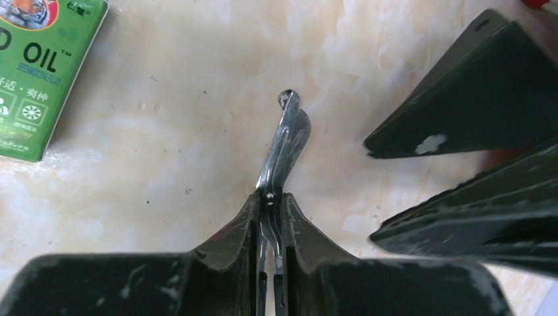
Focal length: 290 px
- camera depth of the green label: 0.082 meters
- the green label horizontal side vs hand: left
